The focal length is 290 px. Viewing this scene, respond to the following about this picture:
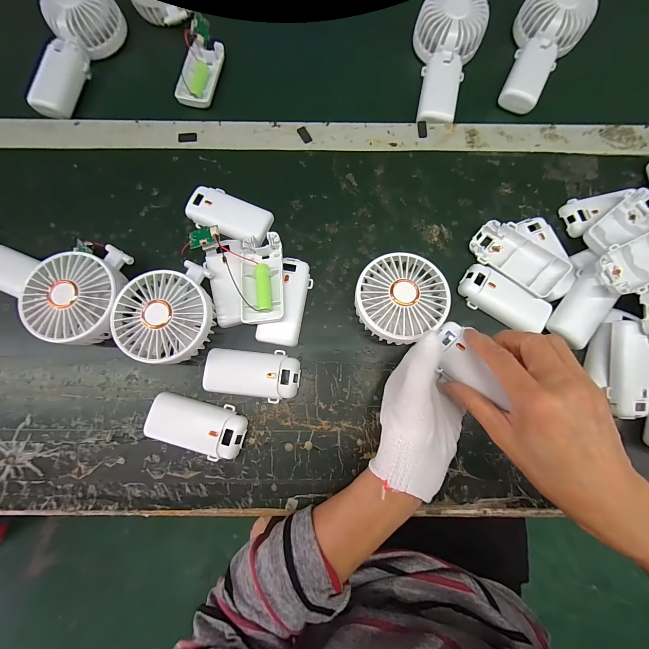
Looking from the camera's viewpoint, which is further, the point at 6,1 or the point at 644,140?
the point at 6,1

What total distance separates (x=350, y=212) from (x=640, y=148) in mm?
373

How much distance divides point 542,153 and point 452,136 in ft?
0.37

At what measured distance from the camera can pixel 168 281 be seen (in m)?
0.27

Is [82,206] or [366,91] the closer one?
[82,206]

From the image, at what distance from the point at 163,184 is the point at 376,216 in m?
0.25

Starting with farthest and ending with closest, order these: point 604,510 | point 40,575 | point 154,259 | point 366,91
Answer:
1. point 40,575
2. point 366,91
3. point 154,259
4. point 604,510

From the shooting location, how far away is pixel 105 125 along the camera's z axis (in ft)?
1.16

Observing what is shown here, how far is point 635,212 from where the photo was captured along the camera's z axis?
32.5cm

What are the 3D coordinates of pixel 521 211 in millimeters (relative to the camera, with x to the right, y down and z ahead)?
(233, -135, 342)

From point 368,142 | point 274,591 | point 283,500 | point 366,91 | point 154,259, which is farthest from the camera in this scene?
point 366,91

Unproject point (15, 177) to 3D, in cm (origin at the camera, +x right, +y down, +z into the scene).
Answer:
(-36.2, -17.3, 33.7)

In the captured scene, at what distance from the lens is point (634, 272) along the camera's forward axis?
29.0cm

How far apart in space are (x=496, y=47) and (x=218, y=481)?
0.66 metres

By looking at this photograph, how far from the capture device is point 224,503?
271mm

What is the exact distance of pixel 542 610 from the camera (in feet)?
2.70

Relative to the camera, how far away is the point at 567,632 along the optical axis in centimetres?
93.8

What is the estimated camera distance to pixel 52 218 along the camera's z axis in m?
0.33

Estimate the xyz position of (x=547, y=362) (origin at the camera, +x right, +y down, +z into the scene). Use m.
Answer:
(0.156, 0.027, 0.202)

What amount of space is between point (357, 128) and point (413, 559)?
1.699ft

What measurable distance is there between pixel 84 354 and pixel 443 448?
14.05 inches

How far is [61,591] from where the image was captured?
937 mm

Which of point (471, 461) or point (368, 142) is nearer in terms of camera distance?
point (471, 461)
